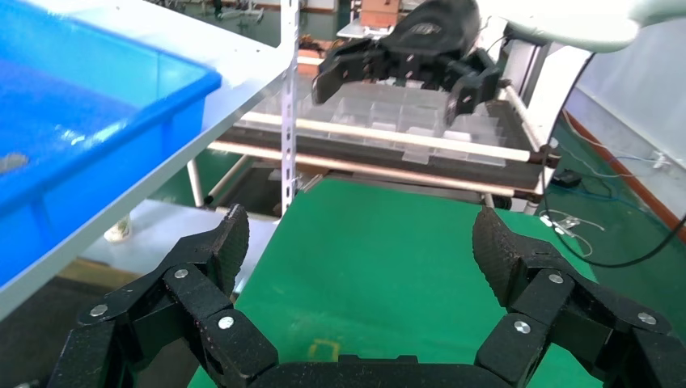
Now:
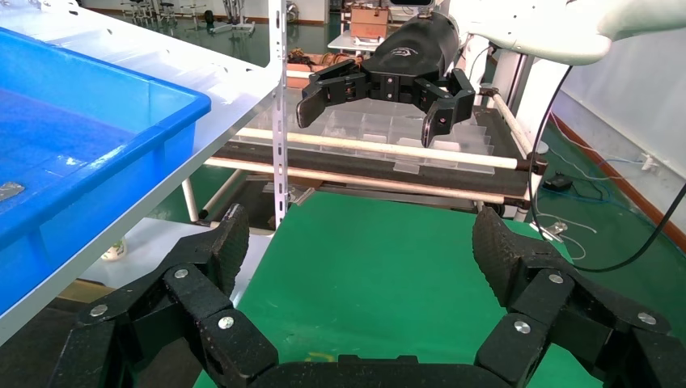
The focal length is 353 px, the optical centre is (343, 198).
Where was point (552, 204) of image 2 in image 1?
[560, 200]
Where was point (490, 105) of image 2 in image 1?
[502, 97]
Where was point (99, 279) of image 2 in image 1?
[103, 259]
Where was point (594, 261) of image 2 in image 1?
[601, 259]
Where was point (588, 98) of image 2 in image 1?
[601, 93]
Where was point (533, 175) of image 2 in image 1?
[546, 168]
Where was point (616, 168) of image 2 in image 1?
[626, 166]
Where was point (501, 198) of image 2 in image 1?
[511, 191]
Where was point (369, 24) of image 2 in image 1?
[379, 13]
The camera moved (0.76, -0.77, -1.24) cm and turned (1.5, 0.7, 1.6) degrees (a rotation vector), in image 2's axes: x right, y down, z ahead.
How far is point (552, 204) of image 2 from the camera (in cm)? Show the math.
Same point in image 1: (560, 200)
Lens distortion: small
Corrected for the turn = (560, 200) rotated by (-1.5, -0.7, -1.6) degrees = (554, 203)
Parallax in x = 554 - 552 = 2 px, too small to triangulate
Depth ≈ 234.4 cm
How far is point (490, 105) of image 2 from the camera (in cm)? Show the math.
Same point in image 1: (502, 97)
Lens distortion: small
Corrected for the turn = (502, 97) rotated by (-1.5, -0.7, -1.6) degrees = (493, 103)
Parallax in x = 493 - 490 = 3 px, too small to triangulate
Depth ≈ 138.2 cm
